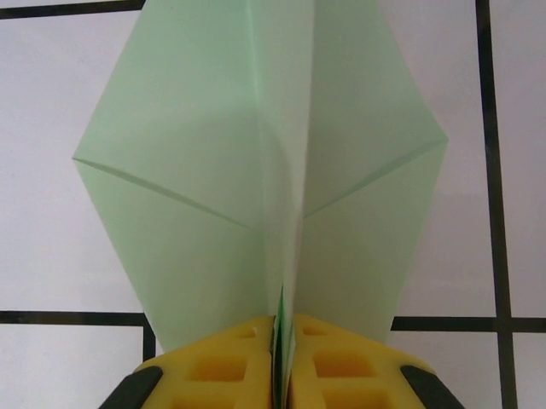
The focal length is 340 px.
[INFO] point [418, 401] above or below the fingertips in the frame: below
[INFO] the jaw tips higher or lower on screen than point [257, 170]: lower
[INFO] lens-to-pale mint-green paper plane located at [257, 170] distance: 10.0 centimeters
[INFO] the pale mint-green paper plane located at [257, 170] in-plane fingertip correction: 0.7 centimeters to the left, 3.8 centimeters up
